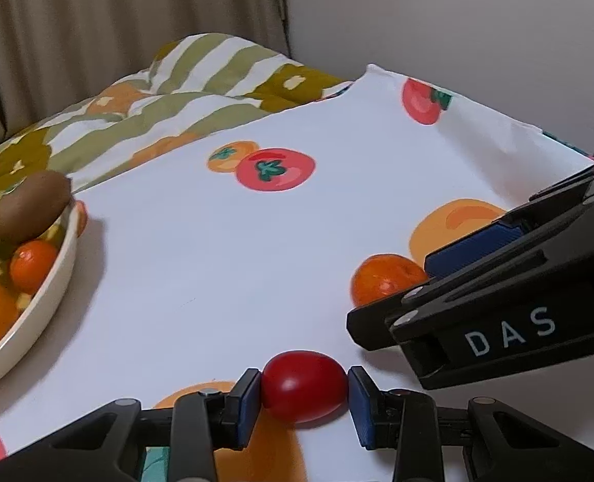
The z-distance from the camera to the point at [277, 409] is 13.5 centimeters.
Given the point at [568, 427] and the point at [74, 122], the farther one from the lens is the point at [74, 122].
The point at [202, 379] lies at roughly 17.2 centimeters from the camera.
